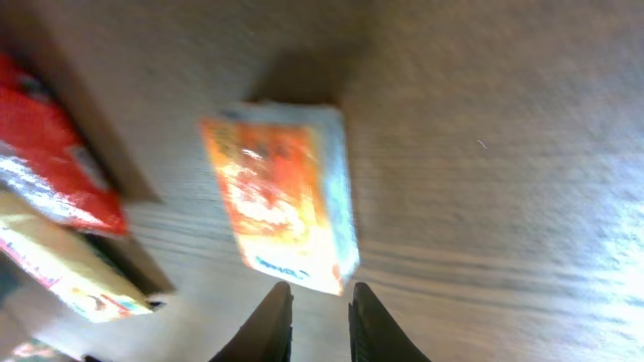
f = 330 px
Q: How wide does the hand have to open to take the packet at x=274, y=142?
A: 51 mm
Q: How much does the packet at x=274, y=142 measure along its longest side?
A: 73 mm
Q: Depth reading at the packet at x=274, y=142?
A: 108 mm
